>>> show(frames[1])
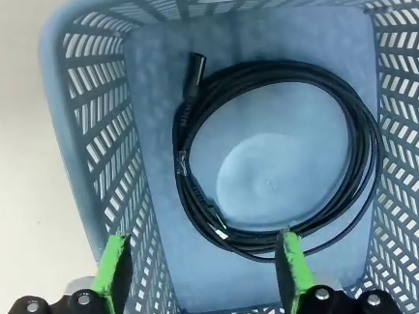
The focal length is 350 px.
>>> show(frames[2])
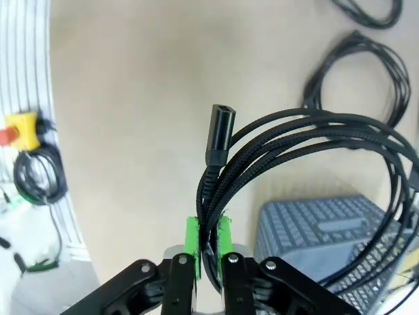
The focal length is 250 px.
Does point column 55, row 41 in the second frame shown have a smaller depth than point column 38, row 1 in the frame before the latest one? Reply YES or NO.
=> NO.
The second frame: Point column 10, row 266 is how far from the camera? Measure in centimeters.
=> 36.5 centimetres.
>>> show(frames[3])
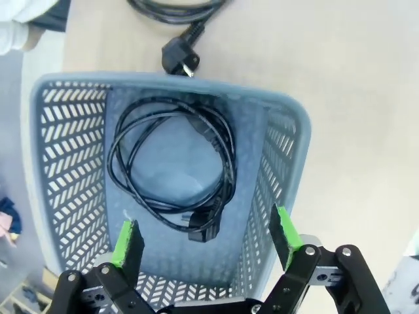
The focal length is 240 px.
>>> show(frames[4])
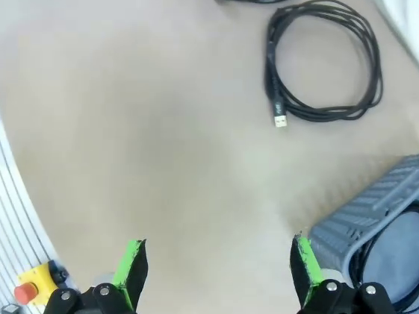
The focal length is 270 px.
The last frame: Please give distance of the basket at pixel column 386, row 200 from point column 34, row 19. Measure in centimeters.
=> 55.1 centimetres.
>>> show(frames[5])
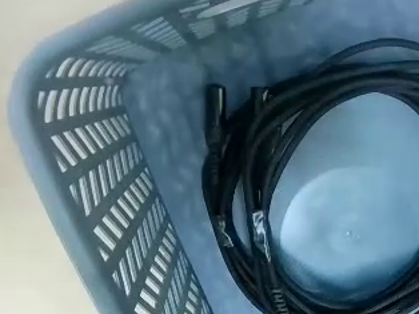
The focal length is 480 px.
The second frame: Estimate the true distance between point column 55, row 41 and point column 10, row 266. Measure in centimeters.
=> 45.4 centimetres.
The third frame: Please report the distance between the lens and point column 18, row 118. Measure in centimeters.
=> 132.9 centimetres.
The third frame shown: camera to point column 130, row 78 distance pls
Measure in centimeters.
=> 14.4 centimetres.
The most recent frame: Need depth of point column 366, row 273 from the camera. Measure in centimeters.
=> 29.4 centimetres.
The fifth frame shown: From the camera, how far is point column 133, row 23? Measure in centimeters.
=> 15.4 centimetres.
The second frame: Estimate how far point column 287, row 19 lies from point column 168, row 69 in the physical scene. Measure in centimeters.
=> 16.7 centimetres.
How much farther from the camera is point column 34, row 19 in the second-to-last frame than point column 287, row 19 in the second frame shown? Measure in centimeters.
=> 6.8 centimetres.
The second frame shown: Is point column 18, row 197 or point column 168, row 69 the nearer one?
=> Point column 168, row 69.
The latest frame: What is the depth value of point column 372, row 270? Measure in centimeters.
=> 29.4 centimetres.
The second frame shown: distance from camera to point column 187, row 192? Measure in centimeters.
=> 35.1 centimetres.
